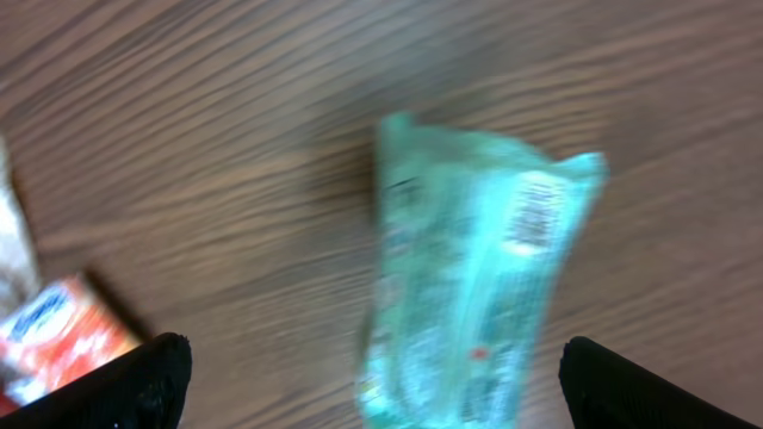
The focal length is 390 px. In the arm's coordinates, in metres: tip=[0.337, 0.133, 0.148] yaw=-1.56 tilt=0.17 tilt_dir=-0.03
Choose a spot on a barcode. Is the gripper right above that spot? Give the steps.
Barcode: pixel (533, 218)
Spot straight below the gripper: (378, 206)
Error right in the image ≈ 0.055 m
Error up in the image ≈ 0.021 m, after correcting for the viewing angle (in raw pixels, the point is below the landing spot)
Image right, in the arm's axes = (cos(yaw), sin(yaw)) = (cos(-1.56), sin(-1.56)) = (0.011, -1.000)
Image up, in the arm's axes = (-sin(yaw), cos(yaw)) = (1.000, 0.011)
Move = error right × image right + error up × image up = 0.055 × (0.011, -1.000) + 0.021 × (1.000, 0.011) = (0.022, -0.055) m
Goal = tip + move = (0.337, 0.133) + (0.022, -0.055) = (0.359, 0.078) m
Length of the move = √(0.022² + (-0.055)²) = 0.059 m
Lined up (within 0.02 m)? 0.059 ≥ 0.02, so no
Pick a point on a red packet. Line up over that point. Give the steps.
Red packet: pixel (64, 335)
Spot straight below the gripper: (378, 206)
Error right in the image ≈ -0.190 m
Error up in the image ≈ -0.074 m
Image right, in the arm's axes = (cos(yaw), sin(yaw)) = (cos(-1.56), sin(-1.56)) = (0.011, -1.000)
Image up, in the arm's axes = (-sin(yaw), cos(yaw)) = (1.000, 0.011)
Move = error right × image right + error up × image up = -0.190 × (0.011, -1.000) + (-0.074) × (1.000, 0.011) = (-0.076, 0.189) m
Goal = tip + move = (0.337, 0.133) + (-0.076, 0.189) = (0.261, 0.322) m
Length of the move = √((-0.076)² + 0.189²) = 0.204 m
Lined up before moving (within 0.02 m)? 0.204 ≥ 0.02, so no
